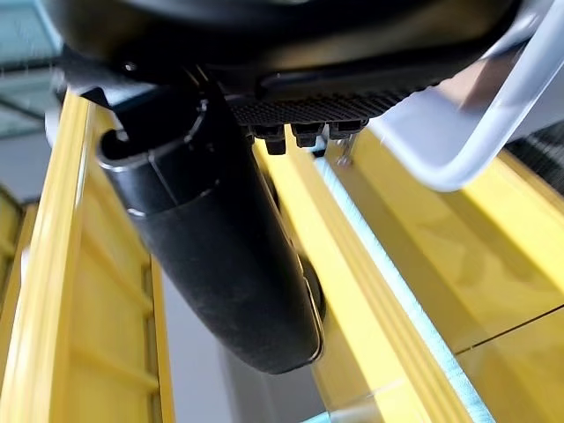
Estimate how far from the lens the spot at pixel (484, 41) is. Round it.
Approx. 4 cm
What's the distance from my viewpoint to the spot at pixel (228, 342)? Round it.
Approx. 8 cm
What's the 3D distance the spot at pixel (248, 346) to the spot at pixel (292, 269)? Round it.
Approx. 3 cm
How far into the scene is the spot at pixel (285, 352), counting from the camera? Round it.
Approx. 8 cm
